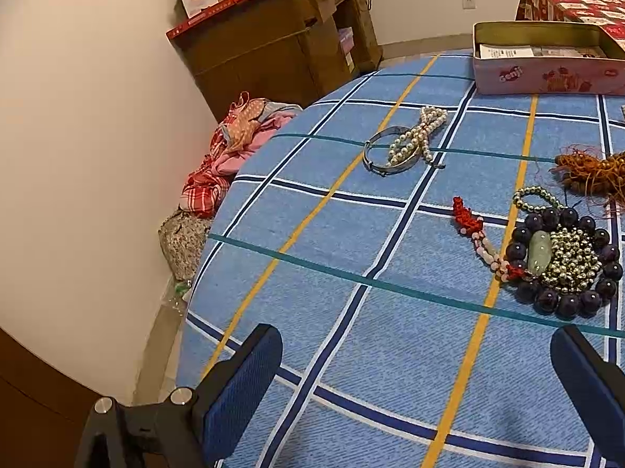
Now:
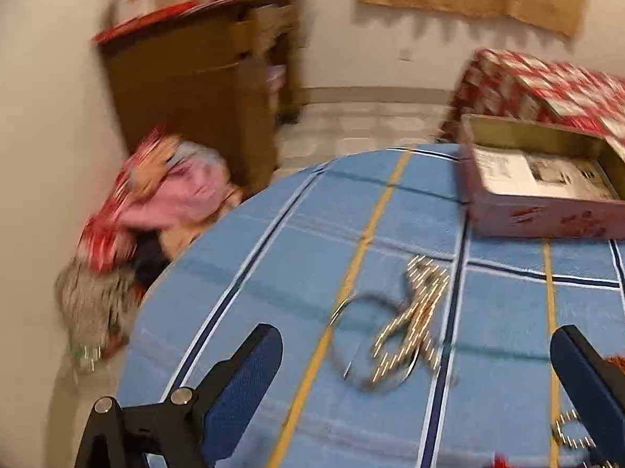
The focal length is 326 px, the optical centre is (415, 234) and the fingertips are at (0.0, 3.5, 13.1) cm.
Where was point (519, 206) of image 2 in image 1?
[503, 67]
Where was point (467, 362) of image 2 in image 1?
[455, 157]
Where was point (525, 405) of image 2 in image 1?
[493, 179]
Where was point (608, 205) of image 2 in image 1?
[584, 61]
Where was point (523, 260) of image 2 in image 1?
[513, 105]
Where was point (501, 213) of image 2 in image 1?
[491, 75]
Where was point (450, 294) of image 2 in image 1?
[450, 125]
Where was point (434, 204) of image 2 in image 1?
[450, 81]
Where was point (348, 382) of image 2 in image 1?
[370, 171]
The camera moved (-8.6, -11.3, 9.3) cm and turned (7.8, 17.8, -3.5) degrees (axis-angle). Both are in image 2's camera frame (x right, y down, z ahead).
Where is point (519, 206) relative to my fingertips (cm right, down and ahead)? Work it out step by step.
Same point in image 1: (503, 67)
Lens distortion: too large to triangulate
Depth ≈ 26.4 cm
Right of the camera ≈ 8.7 cm
Down from the camera ≈ -2.3 cm
Offset = (right, down, depth) - fingertips = (8.7, -2.3, 26.4) - (0.0, 3.5, 13.1) = (8.7, -5.8, 13.3) cm
Is that point where the fingertips would close? no
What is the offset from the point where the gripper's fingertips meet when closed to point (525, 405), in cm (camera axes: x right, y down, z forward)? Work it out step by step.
Same point in image 1: (493, 179)
Lens distortion: too large to triangulate
Depth ≈ 17.6 cm
Right of the camera ≈ 6.9 cm
Down from the camera ≈ 10.8 cm
Offset = (right, down, depth) - fingertips = (6.9, 10.8, 17.6) - (0.0, 3.5, 13.1) = (6.9, 7.3, 4.5) cm
Is that point where the fingertips would close? no
